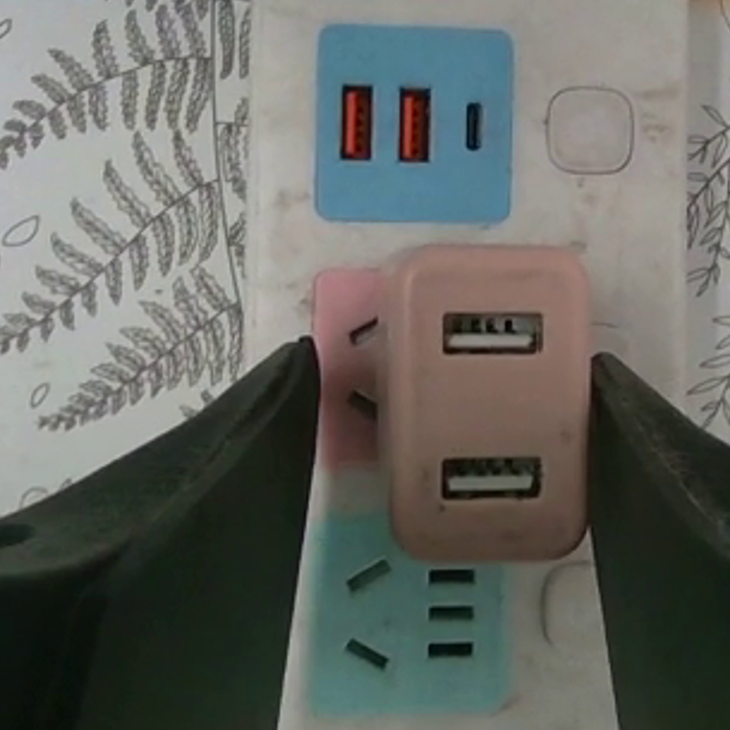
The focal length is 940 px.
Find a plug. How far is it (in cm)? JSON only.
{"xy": [482, 324], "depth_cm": 11.8}
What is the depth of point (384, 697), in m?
0.159
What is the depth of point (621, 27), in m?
0.168
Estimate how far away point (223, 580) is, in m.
0.090
